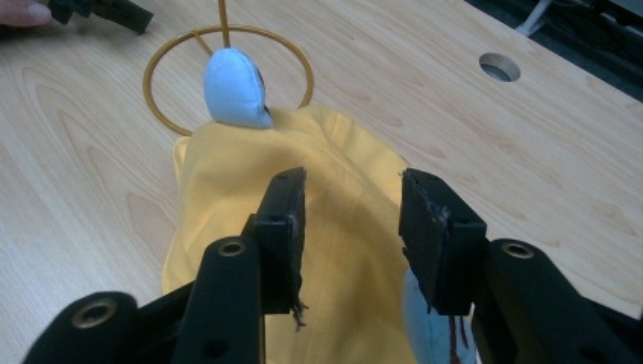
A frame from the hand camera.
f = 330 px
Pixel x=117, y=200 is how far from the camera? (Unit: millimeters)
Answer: 248 mm.
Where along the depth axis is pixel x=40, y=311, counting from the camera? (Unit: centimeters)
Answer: Estimated at 20.5 cm.
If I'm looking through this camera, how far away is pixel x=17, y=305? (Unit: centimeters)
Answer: Looks like 20.6 cm.
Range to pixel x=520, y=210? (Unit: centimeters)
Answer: Approximately 28.7 cm.
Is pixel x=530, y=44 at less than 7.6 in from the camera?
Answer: Nope.
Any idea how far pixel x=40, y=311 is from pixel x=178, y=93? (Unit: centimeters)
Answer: Around 19.8 cm, point to point.
